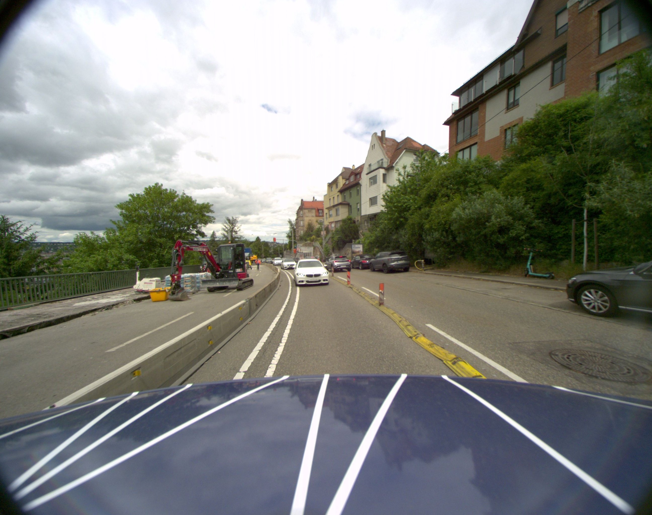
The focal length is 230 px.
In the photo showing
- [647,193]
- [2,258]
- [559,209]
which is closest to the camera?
[647,193]

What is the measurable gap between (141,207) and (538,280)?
28.3m

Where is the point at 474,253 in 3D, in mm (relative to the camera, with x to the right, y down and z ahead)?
(9224, -432, 14358)

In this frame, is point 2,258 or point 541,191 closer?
point 541,191

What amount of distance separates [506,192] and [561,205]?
2.18 m

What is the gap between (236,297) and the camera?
10242 mm

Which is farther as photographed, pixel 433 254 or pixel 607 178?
pixel 433 254

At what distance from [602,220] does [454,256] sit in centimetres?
942

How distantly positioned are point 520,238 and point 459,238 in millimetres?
3199

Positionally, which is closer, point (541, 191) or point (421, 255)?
point (541, 191)

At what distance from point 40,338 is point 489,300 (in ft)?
40.2

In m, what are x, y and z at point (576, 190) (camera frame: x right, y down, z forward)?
(9.71, -2.72, 8.91)

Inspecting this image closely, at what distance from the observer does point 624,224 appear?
260 inches

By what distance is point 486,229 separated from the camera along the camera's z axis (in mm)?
11108

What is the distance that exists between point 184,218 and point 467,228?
78.2 feet

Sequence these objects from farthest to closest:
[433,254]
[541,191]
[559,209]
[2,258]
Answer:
[2,258]
[433,254]
[541,191]
[559,209]

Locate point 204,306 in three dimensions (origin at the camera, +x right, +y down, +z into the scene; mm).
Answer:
(-4689, 1771, 8726)

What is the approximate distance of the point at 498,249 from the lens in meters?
11.2

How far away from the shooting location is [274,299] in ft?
31.0

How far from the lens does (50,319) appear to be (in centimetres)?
706

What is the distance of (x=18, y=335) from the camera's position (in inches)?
230

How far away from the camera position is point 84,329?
6.20m

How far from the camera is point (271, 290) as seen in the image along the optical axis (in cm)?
997
